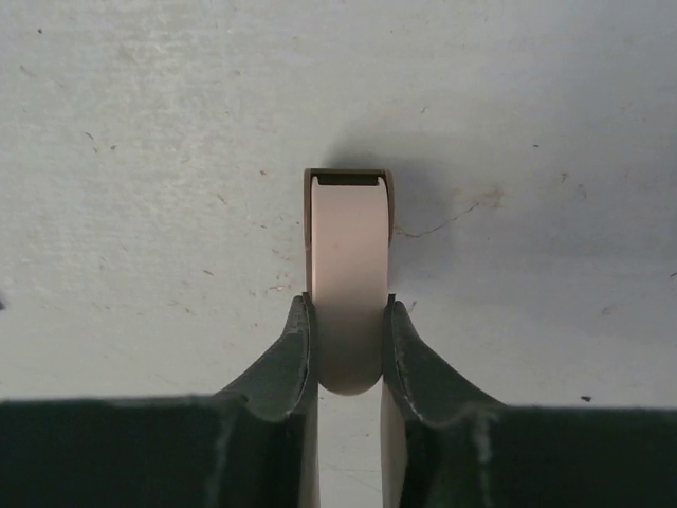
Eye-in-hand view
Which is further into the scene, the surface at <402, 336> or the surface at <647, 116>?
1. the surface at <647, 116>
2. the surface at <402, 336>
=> 1
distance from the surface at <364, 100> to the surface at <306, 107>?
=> 1.9 centimeters
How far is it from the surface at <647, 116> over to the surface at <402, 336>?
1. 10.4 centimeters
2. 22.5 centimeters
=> 1
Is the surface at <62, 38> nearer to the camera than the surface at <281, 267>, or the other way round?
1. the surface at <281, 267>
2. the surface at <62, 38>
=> 2
